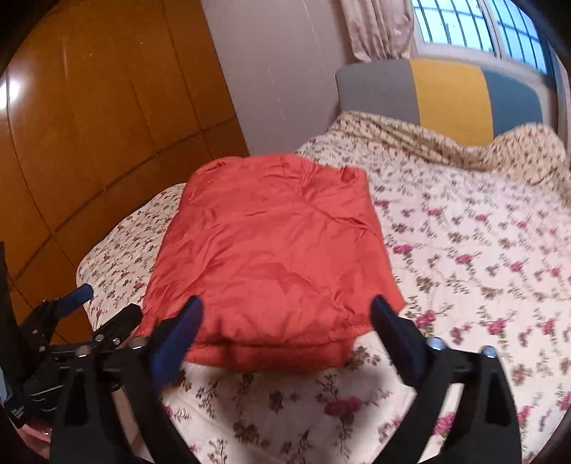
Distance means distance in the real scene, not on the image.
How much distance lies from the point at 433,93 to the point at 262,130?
1270mm

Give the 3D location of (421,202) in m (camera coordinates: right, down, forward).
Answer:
(0.251, -0.066, 0.347)

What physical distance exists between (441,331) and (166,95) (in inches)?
62.74

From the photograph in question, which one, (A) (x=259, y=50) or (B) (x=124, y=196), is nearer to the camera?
(B) (x=124, y=196)

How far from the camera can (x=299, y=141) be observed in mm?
1499

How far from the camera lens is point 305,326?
0.15 meters

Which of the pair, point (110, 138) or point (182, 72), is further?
point (182, 72)

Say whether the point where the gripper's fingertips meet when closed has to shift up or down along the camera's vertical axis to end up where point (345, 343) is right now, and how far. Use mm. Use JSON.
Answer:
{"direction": "down", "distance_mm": 54}

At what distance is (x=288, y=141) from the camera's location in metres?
1.53

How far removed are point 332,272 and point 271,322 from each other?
0.223ft

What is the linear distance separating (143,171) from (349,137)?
111.5 cm

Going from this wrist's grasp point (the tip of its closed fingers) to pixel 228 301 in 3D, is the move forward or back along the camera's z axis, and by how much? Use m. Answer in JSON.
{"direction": "forward", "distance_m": 0.023}

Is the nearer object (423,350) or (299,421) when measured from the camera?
(423,350)

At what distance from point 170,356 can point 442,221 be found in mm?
387

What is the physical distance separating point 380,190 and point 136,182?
1211 mm

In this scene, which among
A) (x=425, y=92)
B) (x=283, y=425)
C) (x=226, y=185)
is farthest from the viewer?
(x=425, y=92)

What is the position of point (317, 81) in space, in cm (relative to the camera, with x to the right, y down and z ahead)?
(20.1, -99.6, 112.1)

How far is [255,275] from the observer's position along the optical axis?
16.6 centimetres

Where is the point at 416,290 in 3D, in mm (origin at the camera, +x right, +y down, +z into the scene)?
(154, 61, 221)

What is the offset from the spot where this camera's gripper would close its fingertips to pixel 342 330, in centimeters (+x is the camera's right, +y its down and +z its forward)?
(4.4, 3.7, 3.2)

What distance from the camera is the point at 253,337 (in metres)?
0.14

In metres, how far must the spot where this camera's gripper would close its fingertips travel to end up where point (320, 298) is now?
0.04

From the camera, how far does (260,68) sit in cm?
120.7

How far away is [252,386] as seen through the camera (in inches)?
6.87

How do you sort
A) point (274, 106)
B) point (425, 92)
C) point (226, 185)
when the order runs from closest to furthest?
point (226, 185)
point (425, 92)
point (274, 106)

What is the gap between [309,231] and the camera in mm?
200

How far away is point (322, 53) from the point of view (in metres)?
0.97
